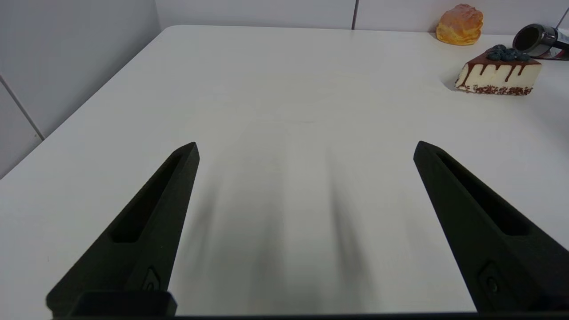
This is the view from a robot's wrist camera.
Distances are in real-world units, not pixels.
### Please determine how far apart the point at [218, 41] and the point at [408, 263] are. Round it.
48 centimetres

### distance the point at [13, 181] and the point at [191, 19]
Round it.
47 centimetres

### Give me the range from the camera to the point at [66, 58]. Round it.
33 centimetres

